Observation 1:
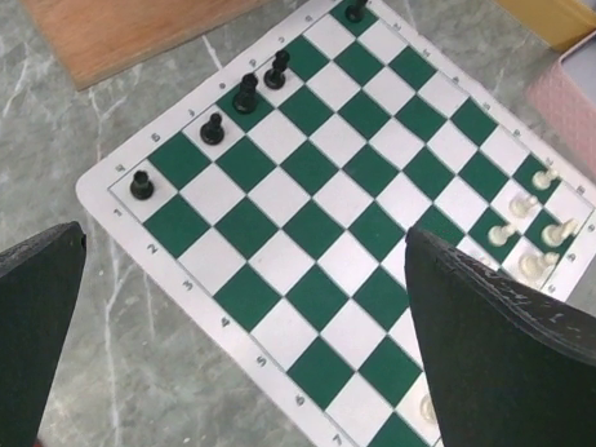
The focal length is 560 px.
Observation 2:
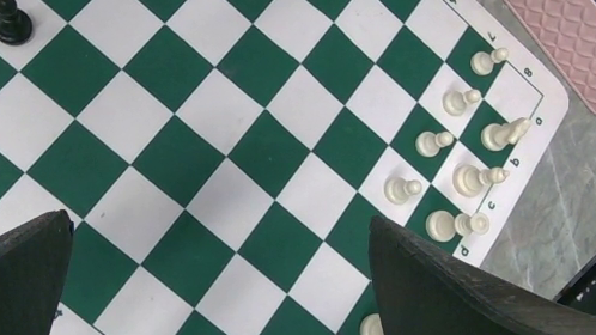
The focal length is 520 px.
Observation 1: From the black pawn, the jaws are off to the right as seen in the photo.
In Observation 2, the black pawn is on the left.
